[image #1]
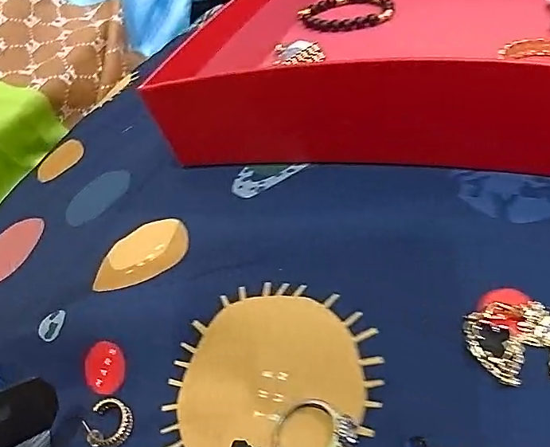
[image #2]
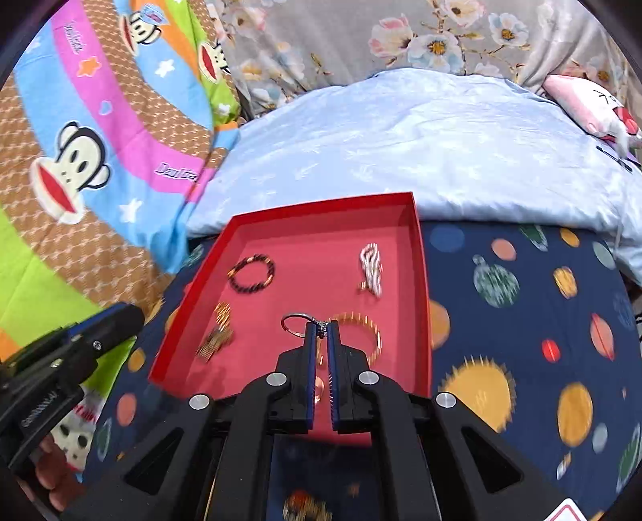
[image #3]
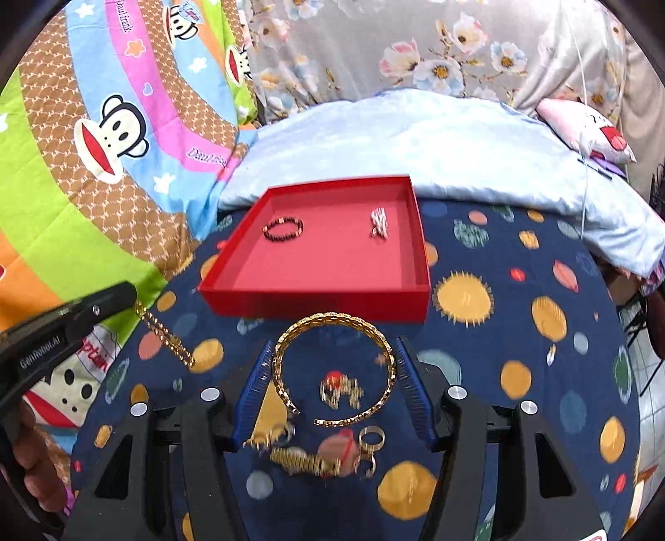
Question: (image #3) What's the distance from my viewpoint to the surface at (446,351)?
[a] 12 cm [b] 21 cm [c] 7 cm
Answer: b

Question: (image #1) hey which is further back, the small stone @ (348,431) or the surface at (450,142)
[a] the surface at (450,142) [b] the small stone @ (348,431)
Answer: a

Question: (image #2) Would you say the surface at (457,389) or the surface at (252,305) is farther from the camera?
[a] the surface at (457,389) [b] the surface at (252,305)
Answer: b

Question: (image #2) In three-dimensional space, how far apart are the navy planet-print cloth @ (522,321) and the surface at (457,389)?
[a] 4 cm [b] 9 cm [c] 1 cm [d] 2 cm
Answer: b

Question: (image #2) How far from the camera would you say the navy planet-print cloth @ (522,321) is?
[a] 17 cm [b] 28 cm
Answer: a

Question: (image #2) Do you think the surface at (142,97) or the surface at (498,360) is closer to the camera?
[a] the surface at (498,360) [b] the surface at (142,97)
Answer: a

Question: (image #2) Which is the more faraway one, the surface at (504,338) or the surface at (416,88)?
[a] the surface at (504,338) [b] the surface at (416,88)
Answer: b

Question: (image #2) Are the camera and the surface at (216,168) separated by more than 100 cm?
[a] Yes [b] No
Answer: b

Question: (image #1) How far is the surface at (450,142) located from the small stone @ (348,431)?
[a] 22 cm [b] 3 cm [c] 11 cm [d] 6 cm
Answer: c

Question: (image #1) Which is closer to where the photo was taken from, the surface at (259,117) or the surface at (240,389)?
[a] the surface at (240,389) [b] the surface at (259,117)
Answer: a

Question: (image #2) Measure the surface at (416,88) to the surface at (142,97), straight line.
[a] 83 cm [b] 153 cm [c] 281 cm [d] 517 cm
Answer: a

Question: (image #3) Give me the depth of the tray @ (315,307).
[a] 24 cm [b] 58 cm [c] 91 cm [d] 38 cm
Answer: a

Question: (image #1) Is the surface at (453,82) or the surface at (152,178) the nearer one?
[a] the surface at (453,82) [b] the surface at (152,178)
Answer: a

